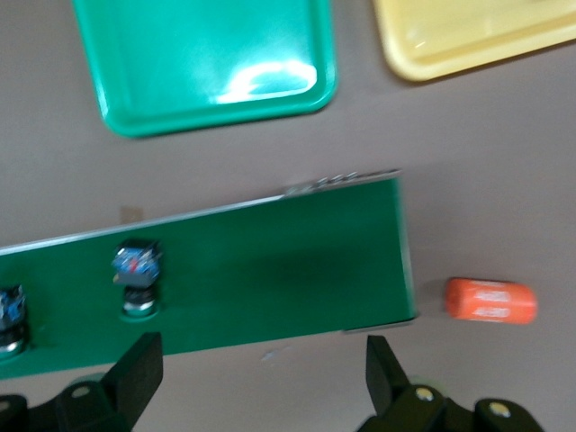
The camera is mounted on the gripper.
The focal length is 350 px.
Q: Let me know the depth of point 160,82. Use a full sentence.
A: The distance between the camera and point 160,82 comes out to 382 millimetres.
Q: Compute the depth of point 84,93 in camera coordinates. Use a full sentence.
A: The estimated depth of point 84,93 from the camera is 391 millimetres.
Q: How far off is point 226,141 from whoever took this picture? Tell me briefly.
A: Point 226,141 sits 395 millimetres from the camera.
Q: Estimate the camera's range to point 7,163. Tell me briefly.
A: Looking through the camera, point 7,163 is about 417 millimetres away.
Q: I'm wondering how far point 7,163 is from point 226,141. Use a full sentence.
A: Measured in 3D, the distance from point 226,141 to point 7,163 is 270 millimetres.
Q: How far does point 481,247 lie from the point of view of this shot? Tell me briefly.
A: The depth of point 481,247 is 409 millimetres.
